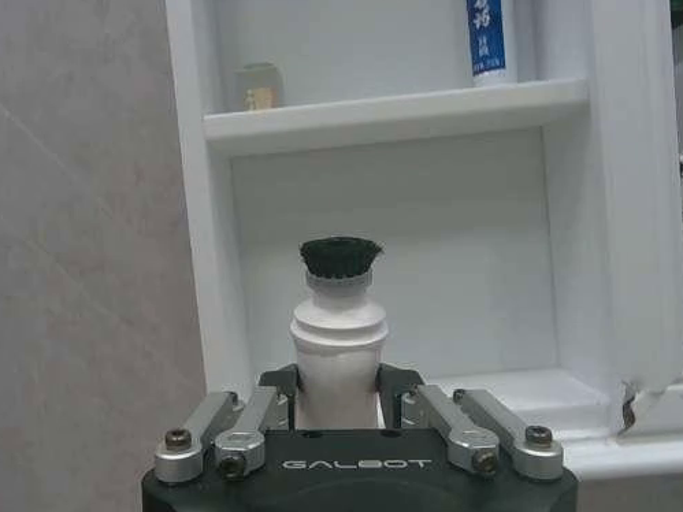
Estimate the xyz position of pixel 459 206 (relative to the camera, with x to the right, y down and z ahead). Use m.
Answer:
(0.099, -0.042, 0.460)

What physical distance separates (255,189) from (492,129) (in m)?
0.201

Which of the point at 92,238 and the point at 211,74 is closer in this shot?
the point at 211,74

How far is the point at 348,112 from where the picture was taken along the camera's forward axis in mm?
359

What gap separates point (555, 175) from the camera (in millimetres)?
437

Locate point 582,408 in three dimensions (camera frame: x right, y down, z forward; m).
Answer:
(0.165, 0.105, 0.374)

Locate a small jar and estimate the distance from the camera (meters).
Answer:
(259, 86), 0.394 meters

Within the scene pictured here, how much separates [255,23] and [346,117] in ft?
0.499

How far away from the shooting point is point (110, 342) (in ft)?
1.535

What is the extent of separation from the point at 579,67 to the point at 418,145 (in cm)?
13.4

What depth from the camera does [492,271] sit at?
1.519 ft

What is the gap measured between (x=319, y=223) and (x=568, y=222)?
0.647 ft

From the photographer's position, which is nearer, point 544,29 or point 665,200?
point 665,200

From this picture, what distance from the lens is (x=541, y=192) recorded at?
460mm

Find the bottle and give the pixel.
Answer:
(340, 329)

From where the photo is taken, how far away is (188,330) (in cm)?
46.8

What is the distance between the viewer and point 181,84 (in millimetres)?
354

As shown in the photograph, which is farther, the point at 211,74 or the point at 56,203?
the point at 56,203

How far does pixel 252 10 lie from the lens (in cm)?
44.3
